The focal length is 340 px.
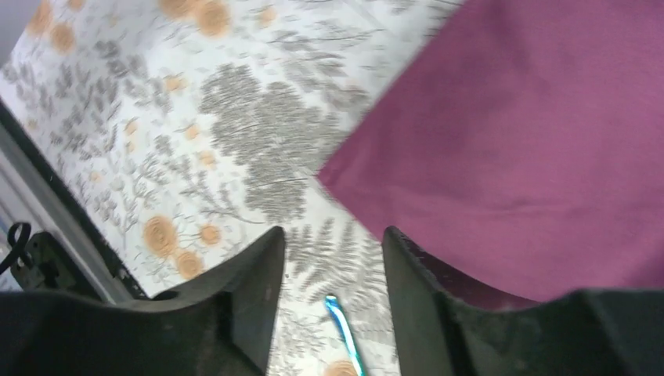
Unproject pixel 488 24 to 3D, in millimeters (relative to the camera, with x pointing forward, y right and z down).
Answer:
(227, 104, -113)

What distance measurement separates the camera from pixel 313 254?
280 millimetres

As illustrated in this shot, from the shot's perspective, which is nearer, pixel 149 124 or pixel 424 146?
pixel 424 146

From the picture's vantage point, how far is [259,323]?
0.326ft

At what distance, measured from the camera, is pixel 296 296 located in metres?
0.29

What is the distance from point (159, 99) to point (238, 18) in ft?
0.34

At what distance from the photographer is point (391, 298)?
0.408ft

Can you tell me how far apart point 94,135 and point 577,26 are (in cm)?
41.5

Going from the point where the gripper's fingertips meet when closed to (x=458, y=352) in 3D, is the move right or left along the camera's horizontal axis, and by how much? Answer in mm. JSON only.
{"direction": "right", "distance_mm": 22}

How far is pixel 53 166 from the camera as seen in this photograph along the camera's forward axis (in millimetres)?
351

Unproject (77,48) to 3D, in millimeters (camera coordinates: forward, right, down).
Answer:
(329, -254, -141)

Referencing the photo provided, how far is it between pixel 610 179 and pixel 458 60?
0.414 ft

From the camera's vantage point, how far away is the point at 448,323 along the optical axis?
6.2 centimetres

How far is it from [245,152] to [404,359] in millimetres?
226

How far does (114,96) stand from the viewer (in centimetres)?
32.1

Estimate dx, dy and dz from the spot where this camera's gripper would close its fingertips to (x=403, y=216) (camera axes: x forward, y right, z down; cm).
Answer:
(10.5, 5.2, 0.0)

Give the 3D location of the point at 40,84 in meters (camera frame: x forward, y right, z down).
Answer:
(0.346, -0.305, -0.111)

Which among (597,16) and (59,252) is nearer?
(597,16)

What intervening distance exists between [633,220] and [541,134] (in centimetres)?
7.9

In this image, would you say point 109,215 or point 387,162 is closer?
point 387,162

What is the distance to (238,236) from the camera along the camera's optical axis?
298mm

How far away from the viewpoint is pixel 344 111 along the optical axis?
0.26 m

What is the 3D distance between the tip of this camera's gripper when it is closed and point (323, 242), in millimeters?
129

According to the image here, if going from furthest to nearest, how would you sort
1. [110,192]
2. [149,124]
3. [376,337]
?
[110,192] → [149,124] → [376,337]

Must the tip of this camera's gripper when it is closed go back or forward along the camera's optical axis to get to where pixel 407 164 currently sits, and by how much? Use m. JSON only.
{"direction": "forward", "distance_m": 0.101}

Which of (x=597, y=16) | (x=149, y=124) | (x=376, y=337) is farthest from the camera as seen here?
(x=149, y=124)

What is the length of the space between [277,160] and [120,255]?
19.7 cm
